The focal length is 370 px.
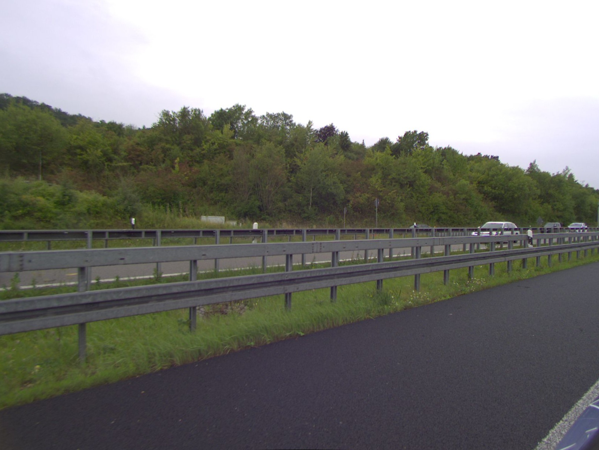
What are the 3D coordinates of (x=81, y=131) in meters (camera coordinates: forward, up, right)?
(48.23, 11.64, -28.15)

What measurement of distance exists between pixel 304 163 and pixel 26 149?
106 feet

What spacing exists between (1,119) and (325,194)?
3722 cm

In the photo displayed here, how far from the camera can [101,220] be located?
18859 mm

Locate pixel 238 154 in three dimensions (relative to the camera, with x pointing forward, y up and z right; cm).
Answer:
(4437, 813, -730)

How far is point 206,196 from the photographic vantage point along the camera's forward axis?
152 ft

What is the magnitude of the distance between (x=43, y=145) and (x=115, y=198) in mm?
32176

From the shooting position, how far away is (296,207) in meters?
46.6

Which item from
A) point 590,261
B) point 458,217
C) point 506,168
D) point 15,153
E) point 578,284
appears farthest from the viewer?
point 506,168

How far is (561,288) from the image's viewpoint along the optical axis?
842 centimetres

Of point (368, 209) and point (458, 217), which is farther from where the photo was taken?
point (458, 217)

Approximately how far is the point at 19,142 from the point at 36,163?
15.7 feet

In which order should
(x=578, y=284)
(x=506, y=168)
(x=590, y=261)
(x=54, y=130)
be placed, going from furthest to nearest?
(x=506, y=168), (x=54, y=130), (x=590, y=261), (x=578, y=284)

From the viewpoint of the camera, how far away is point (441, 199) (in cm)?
5607

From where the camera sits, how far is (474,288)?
8514 millimetres

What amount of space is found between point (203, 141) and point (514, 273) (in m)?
47.3

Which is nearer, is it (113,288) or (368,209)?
(113,288)

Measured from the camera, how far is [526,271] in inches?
432

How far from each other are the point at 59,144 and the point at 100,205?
33496 millimetres

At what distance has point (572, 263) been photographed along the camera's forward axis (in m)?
13.4

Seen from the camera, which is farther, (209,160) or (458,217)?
(458,217)

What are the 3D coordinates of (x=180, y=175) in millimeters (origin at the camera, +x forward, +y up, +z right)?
(43650, 5585, -13993)

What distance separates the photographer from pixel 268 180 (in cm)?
4445
